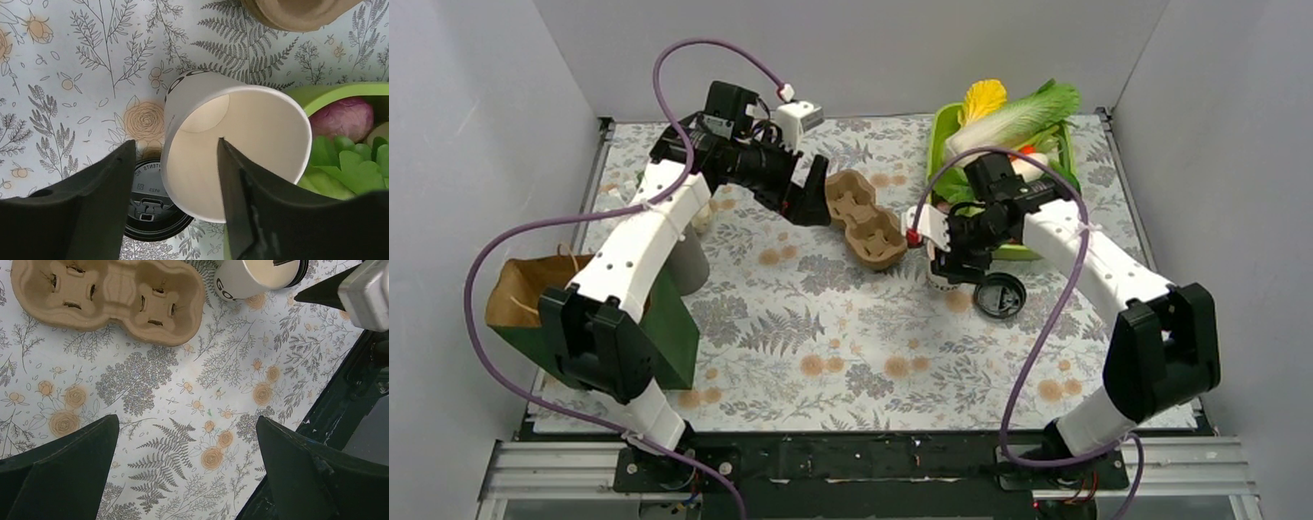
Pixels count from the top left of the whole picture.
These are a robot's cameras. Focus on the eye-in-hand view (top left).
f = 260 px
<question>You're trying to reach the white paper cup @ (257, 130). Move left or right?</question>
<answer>right</answer>
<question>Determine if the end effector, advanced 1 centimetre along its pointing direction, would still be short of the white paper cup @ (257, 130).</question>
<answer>yep</answer>
